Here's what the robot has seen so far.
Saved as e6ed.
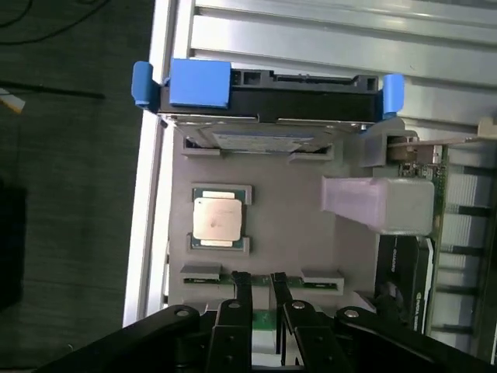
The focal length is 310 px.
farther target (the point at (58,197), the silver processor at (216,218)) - the point at (58,197)
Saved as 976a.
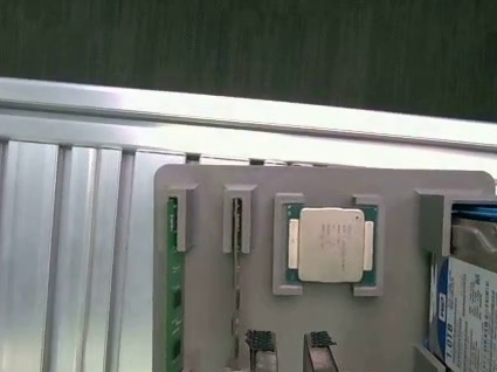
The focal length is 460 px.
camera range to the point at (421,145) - 28.7 centimetres
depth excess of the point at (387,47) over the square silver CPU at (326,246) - 85.9 centimetres
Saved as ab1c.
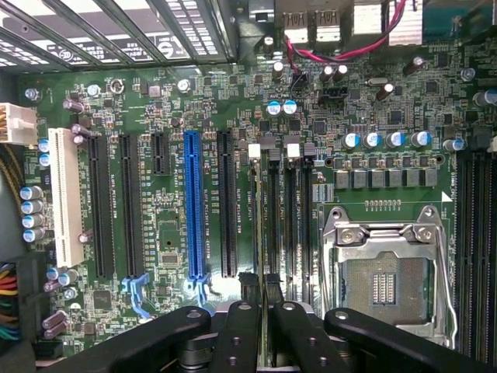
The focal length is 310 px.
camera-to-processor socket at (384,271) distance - 18.7 centimetres
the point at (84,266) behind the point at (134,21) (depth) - 6.7 centimetres
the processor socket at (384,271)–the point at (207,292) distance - 11.2 centimetres
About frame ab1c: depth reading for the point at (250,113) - 18.9 centimetres
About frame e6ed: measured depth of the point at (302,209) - 28.8 centimetres
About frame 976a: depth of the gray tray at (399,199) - 27.7 centimetres
